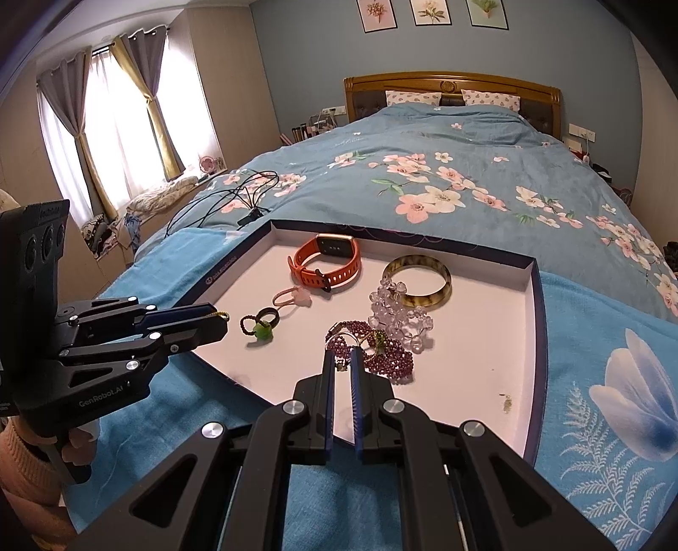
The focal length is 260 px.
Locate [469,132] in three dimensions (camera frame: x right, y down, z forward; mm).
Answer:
(708, -886, 1097)

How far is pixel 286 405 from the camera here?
0.259 ft

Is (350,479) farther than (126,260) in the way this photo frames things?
No

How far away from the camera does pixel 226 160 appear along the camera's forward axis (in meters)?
2.063

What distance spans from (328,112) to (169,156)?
5.146ft

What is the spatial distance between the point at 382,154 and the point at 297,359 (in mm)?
687

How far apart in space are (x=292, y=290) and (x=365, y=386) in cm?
16.3

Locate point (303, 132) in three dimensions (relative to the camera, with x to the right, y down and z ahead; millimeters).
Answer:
(-345, -1483, 2059)

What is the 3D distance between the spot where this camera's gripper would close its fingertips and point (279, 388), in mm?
69

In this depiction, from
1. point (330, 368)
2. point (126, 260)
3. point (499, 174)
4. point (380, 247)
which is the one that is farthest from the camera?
point (126, 260)

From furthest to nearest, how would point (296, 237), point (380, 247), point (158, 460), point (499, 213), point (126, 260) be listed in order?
point (126, 260), point (499, 213), point (296, 237), point (380, 247), point (158, 460)

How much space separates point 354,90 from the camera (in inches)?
68.70

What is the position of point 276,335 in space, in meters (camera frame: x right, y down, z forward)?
(-0.053, 0.035, 0.209)

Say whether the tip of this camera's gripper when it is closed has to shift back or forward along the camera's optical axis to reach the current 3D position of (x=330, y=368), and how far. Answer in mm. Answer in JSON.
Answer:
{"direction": "back", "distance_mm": 26}

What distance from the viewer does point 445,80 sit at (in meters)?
1.343

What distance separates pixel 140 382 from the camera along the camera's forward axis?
9.1 cm

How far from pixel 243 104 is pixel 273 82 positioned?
1.502 feet

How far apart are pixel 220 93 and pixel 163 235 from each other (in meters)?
1.929

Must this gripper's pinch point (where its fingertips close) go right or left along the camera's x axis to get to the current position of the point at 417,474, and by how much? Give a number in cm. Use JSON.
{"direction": "right", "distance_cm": 1.8}

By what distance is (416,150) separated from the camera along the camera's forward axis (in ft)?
2.321

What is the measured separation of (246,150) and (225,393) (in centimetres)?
267.6

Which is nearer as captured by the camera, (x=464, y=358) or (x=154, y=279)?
(x=464, y=358)

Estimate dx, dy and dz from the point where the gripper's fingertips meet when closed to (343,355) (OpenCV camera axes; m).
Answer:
(0.001, 0.008, 0.054)

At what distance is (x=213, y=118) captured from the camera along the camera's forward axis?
5.761ft

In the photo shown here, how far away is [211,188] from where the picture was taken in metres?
0.933

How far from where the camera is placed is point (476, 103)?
124.4cm
